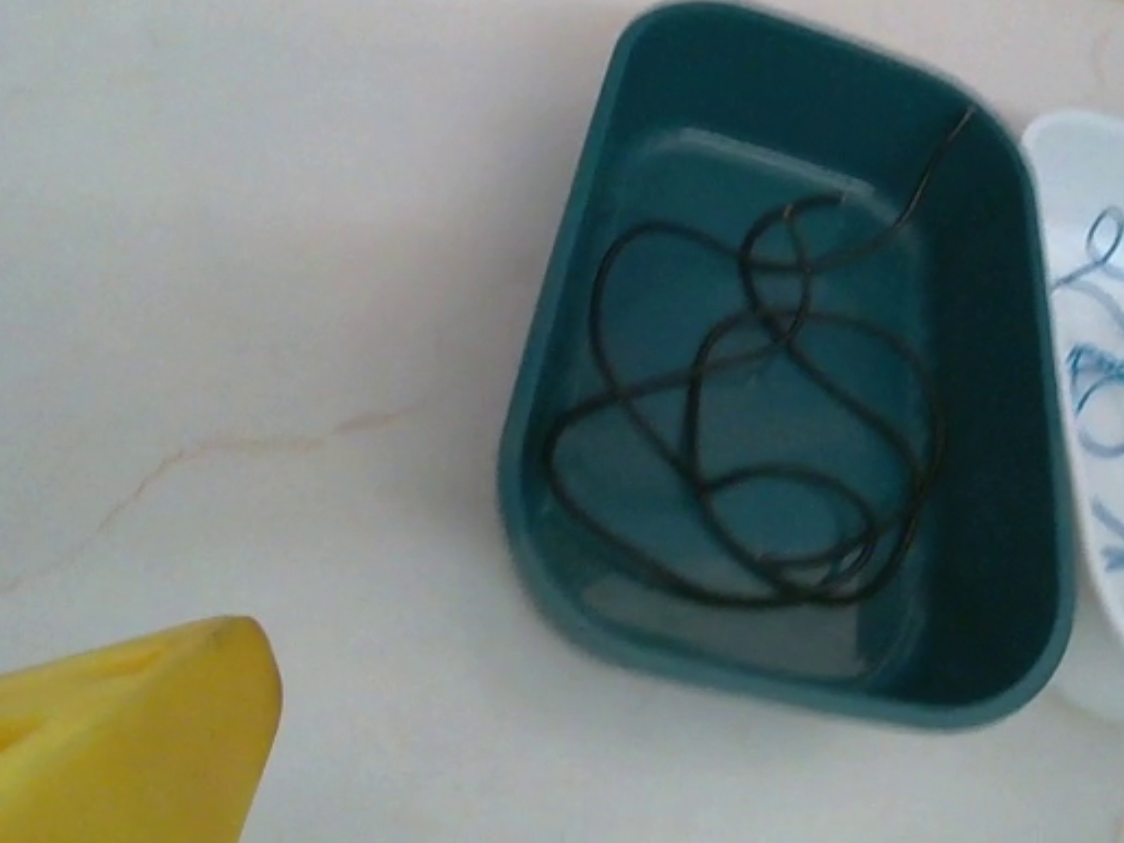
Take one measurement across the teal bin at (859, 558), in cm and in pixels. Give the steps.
True span ≈ 16.4 cm
Edge pixels: (539, 303), (1060, 419)
Span in pixels = √((1060 − 539)² + (419 − 303)²) = 534 px
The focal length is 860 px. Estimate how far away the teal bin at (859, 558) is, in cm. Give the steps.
Depth = focal length × true span ÷ span in pixels = 860 × 16.4 ÷ 534 = 26.4 cm
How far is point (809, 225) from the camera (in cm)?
36.2
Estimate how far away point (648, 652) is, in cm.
19.7
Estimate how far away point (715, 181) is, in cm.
35.7
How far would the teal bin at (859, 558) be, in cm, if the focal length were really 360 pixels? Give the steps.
Depth = focal length × true span ÷ span in pixels = 360 × 16.4 ÷ 534 = 11.1 cm
